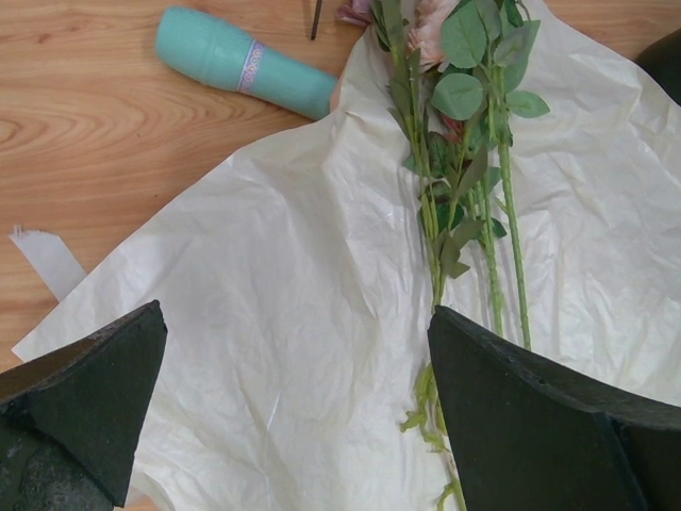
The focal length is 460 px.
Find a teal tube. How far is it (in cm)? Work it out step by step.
Pixel: (203, 47)
Edges: (158, 31), (330, 95)
Size in the image = √((330 − 158)² + (95 − 31)²) = 184 px
Physical size ≈ 12.2 cm
Depth = focal length × physical size / size in the image = 460 × 12.2 / 184 = 30.5 cm
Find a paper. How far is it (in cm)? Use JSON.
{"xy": [278, 263], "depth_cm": 29.5}
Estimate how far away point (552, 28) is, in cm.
39.7
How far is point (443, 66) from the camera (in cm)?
32.0
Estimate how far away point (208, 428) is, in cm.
29.2
